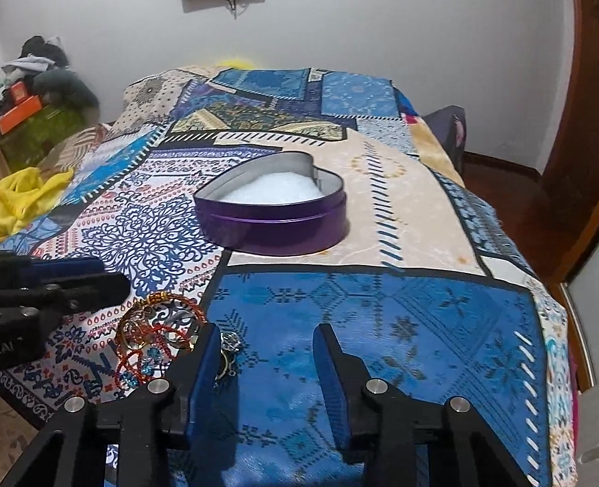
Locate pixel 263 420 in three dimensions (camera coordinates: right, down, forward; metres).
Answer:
(-0.013, 0.072, 0.100)

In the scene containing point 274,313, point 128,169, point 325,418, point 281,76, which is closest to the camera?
point 325,418

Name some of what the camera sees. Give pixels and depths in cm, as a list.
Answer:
- bed (365, 317): 13.4 cm
- heart-shaped tin (272, 215): 16.3 cm

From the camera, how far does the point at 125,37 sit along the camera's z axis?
41.44 inches

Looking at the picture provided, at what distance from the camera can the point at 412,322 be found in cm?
12.8

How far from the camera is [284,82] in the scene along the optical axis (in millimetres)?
747

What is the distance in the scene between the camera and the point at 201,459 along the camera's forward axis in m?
0.084

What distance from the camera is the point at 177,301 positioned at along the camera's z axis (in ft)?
0.514

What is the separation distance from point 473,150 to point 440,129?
50.8 centimetres

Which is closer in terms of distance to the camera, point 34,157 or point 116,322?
point 116,322

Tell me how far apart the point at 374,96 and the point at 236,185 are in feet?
1.974

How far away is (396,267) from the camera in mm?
158

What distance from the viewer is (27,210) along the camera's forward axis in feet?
1.291

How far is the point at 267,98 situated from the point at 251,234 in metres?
0.633

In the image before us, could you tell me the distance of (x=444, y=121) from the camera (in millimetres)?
1205

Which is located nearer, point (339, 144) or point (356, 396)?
point (356, 396)

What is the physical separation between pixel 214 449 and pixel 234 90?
2.527 feet

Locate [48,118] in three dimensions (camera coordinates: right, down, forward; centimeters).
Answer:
(-136.1, -74.8, 101.5)
